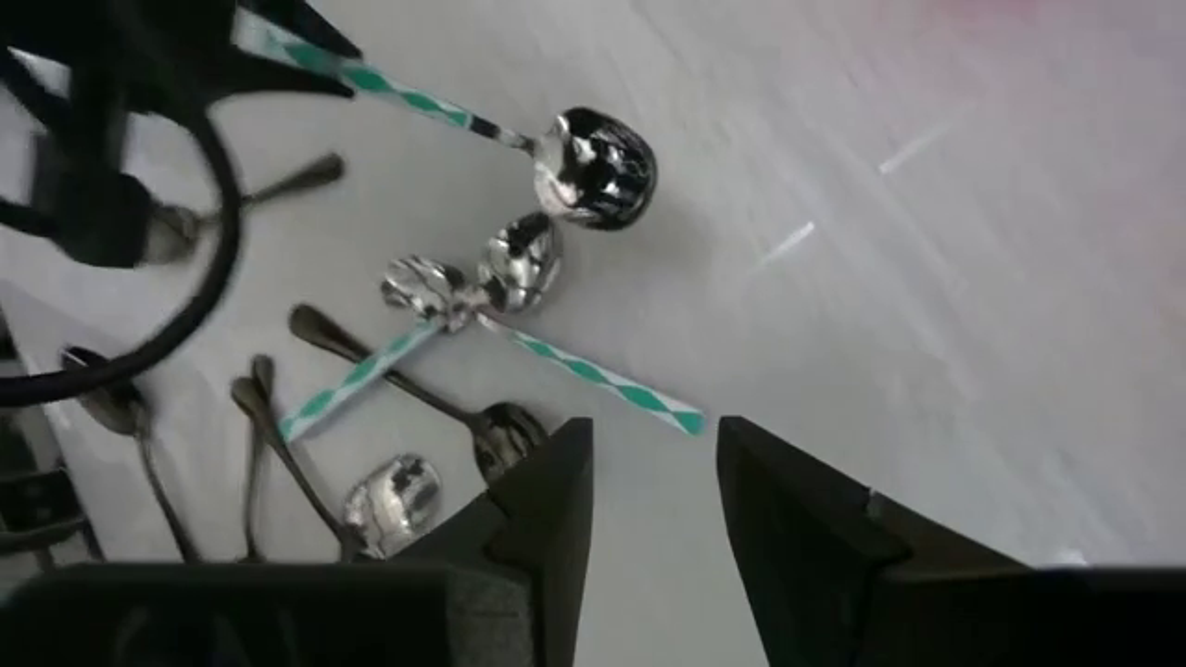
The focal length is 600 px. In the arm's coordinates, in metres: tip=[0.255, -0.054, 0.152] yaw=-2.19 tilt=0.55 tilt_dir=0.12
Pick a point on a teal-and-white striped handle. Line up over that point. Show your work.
Teal-and-white striped handle: at (673, 410)
Where the gripper would land: (763, 394)
Error right in the picture ≈ -0.039 m
Error up in the picture ≈ -0.008 m
Picture right, in the arm's axes = (cos(yaw), sin(yaw)) = (cos(-2.19), sin(-2.19)) = (-0.580, -0.814)
Picture up, in the arm's axes = (-sin(yaw), cos(yaw)) = (0.814, -0.580)
Move = error right · picture right + error up · picture up = -0.039 · (-0.580, -0.814) + (-0.008) · (0.814, -0.580) = (0.016, 0.036) m
Goal = tip + move = (0.255, -0.054) + (0.016, 0.036) = (0.271, -0.018) m
Distance to move = √(0.016² + 0.036²) = 0.039 m
Lined up before moving (within 0.02 m)? 0.039 ≥ 0.02, so no
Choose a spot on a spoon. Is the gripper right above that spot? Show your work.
Spoon: at (508, 432)
Where the gripper would land: (763, 394)
Error right in the picture ≈ -0.112 m
Error up in the picture ≈ -0.019 m
Picture right, in the arm's axes = (cos(yaw), sin(yaw)) = (cos(-2.19), sin(-2.19)) = (-0.580, -0.814)
Picture up, in the arm's axes = (-sin(yaw), cos(yaw)) = (0.814, -0.580)
Move = error right · picture right + error up · picture up = -0.112 · (-0.580, -0.814) + (-0.019) · (0.814, -0.580) = (0.049, 0.102) m
Goal = tip + move = (0.255, -0.054) + (0.049, 0.102) = (0.304, 0.048) m
Distance to move = √(0.049² + 0.102²) = 0.113 m
Lined up (within 0.02 m)? 0.113 ≥ 0.02, so no
